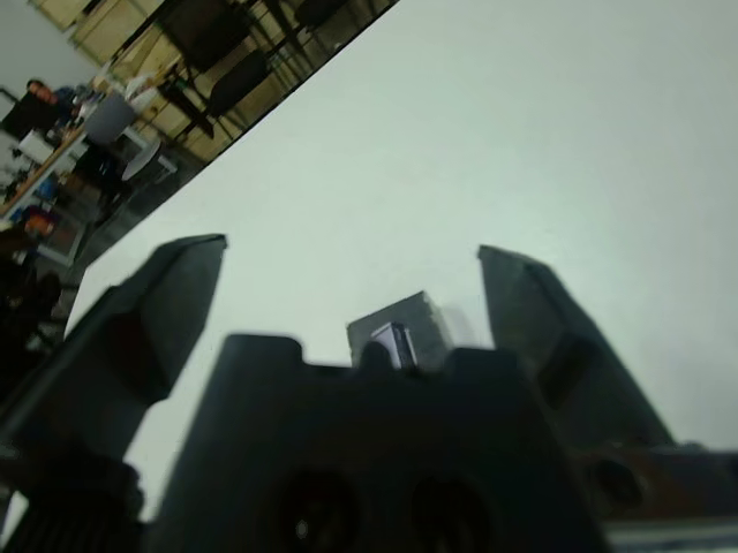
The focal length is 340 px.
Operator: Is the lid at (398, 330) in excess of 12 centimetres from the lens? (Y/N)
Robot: Y
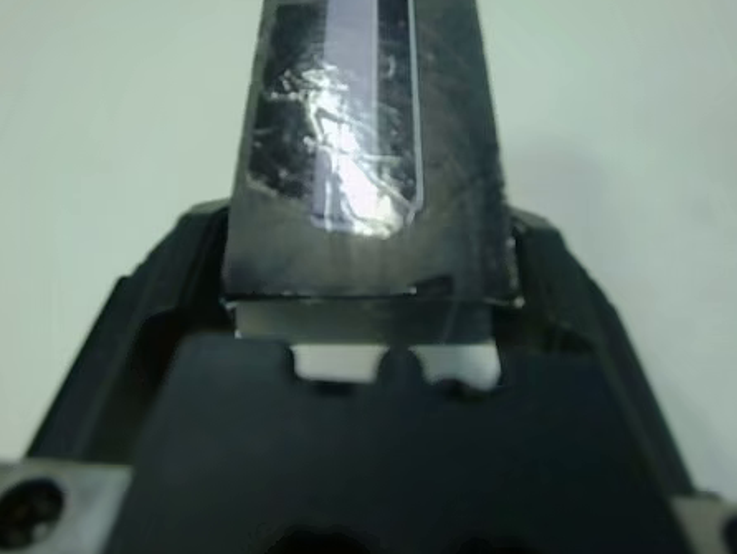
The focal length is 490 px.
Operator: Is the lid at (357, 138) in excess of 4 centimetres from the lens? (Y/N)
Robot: Y
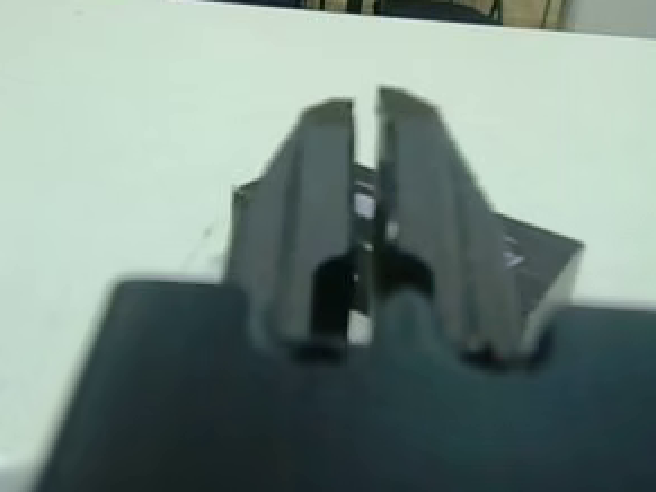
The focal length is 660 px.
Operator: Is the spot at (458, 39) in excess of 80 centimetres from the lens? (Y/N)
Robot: N
